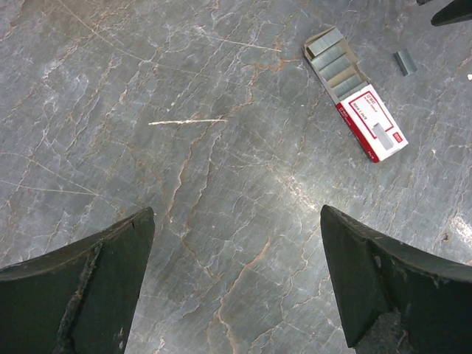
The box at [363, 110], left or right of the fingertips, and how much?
12.0 centimetres right or so.
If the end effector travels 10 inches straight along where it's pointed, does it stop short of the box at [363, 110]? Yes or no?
no
